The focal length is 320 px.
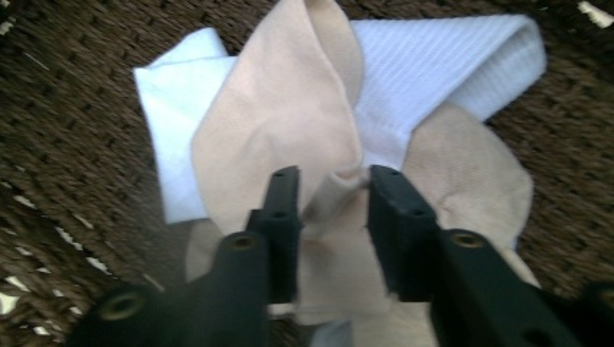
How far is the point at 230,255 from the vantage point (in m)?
0.07

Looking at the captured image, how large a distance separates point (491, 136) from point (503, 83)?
29mm

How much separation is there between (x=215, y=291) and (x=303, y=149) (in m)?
0.07

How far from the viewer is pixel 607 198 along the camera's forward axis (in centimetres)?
14.7

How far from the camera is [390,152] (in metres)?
0.13

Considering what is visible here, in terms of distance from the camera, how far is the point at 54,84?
174 mm

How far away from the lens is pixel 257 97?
135 millimetres

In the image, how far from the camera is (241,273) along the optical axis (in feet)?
0.19

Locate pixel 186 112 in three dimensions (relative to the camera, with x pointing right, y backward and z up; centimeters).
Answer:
(-5.9, -15.4, 3.1)

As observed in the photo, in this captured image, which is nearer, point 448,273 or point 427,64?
point 448,273

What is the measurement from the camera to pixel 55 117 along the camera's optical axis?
0.17m

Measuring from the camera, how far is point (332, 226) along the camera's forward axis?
0.362 feet

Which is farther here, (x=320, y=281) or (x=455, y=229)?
(x=320, y=281)

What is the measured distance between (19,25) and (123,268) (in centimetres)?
14.9

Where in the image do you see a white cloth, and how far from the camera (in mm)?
(464,65), 125 mm

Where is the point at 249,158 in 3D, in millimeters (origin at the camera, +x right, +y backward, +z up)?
(-24, -135, 7)

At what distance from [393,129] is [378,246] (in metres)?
0.06

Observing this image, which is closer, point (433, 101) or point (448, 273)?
point (448, 273)

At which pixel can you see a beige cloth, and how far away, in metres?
(283, 114), 0.129 metres
